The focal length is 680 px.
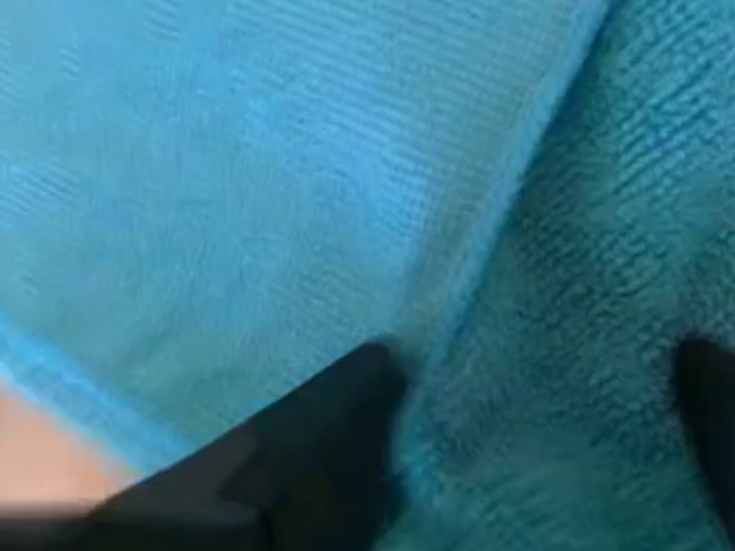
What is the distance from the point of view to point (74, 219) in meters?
0.134

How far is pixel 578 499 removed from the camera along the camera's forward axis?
0.098 m

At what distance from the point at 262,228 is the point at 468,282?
0.123 feet

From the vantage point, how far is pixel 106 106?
131mm

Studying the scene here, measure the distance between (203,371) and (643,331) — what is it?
7.3 centimetres

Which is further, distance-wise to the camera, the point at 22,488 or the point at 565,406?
the point at 22,488

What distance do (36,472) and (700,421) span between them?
114 mm

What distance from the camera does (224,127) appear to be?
12.1 cm

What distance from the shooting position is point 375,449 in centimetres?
9.9

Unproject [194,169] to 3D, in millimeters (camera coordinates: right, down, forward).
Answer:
(-29, -18, 124)

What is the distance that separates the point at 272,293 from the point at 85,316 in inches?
1.50

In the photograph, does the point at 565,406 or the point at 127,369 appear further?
the point at 127,369

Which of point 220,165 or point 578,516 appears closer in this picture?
point 578,516

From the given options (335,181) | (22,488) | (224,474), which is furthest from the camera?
(22,488)

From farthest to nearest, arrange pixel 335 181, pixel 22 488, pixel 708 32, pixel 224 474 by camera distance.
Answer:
pixel 22 488
pixel 335 181
pixel 708 32
pixel 224 474

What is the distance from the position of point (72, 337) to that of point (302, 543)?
7.8cm

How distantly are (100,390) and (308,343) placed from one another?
41mm

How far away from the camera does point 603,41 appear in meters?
0.095

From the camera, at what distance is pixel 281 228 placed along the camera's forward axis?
11.7 centimetres

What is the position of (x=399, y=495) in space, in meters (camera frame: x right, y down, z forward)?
(0.005, 0.034, 0.105)

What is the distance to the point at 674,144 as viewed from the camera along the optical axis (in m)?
0.091

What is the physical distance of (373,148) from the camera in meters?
0.110

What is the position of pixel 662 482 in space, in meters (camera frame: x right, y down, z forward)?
(0.042, 0.030, 0.094)
